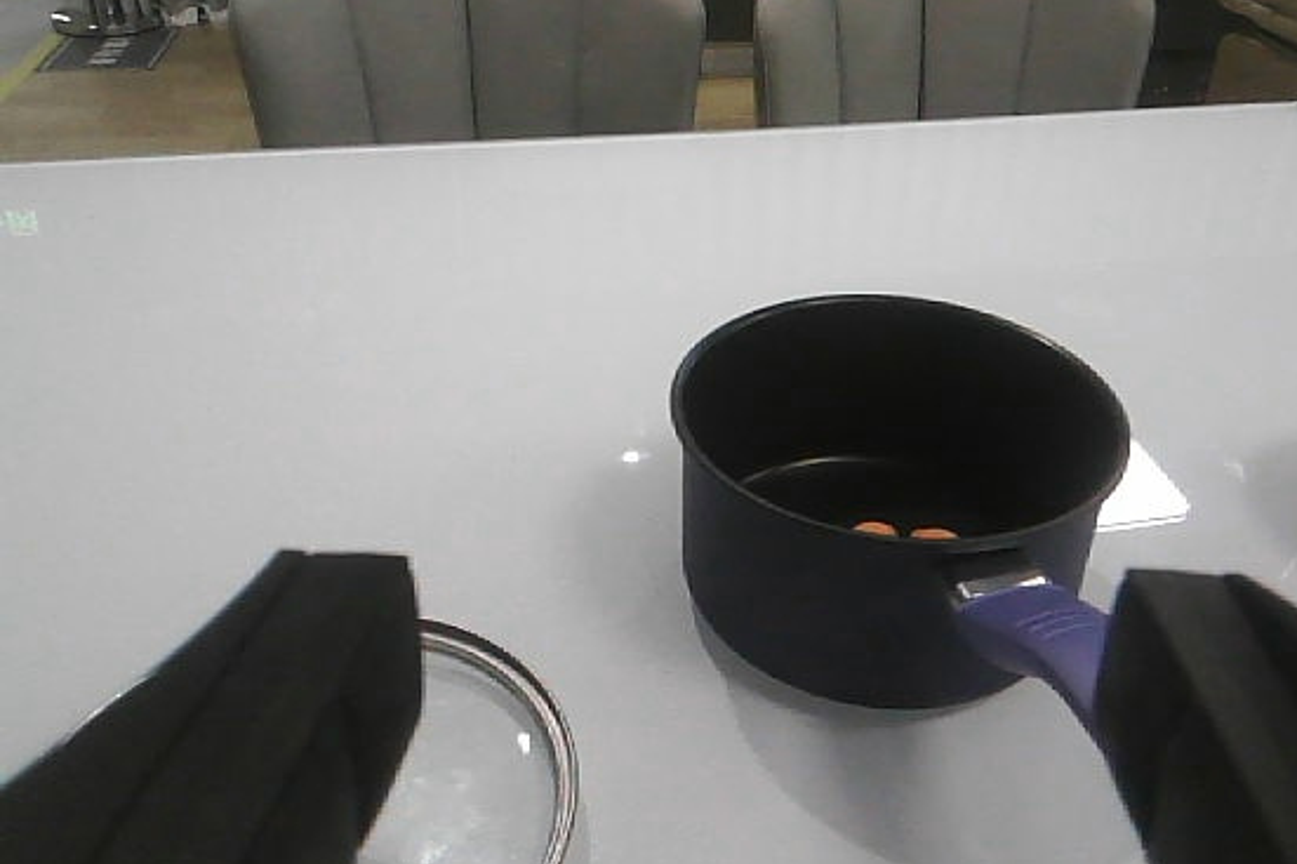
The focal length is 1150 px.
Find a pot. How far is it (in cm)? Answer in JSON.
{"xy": [928, 420], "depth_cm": 50.7}
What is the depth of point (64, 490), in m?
0.51
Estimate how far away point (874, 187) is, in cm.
83.8
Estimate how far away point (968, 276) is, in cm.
72.3
